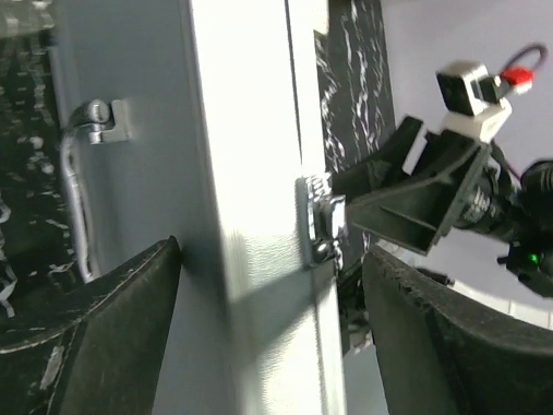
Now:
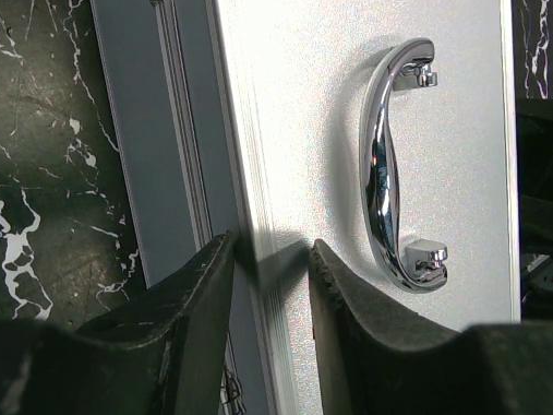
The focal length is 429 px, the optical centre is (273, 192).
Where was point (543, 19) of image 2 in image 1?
[363, 78]
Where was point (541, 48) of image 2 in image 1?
[362, 99]
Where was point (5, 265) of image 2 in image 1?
out of view
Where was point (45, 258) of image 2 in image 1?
[13, 243]
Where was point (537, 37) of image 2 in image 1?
[359, 91]
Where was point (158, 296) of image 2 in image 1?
on the gripper
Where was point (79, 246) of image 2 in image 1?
[38, 234]
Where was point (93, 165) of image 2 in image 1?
[50, 172]
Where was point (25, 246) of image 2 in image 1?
out of view
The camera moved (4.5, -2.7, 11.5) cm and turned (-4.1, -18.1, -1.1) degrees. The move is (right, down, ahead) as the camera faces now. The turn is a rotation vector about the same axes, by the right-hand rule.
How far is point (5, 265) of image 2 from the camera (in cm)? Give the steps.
In image 1: out of view, so can't triangulate
Estimated depth ~ 23.6 cm
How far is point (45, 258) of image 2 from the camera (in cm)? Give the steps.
In image 1: (13, 243)
Lens distortion: small
Without the rotation = (13, 243) rotated by (4.1, 18.1, 1.1) degrees = (173, 204)
Parallax in x = 173 - 45 = 128 px
Pixels from centre = 173 - 273 = -100 px
Depth = (focal length * move right - pixels from centre * move ahead) / parallax = (429 * 4.5 - (-100) * 11.5) / 128 = (1930.5 - (-1150)) / 128 = 3080.5 / 128 = 24.1 cm
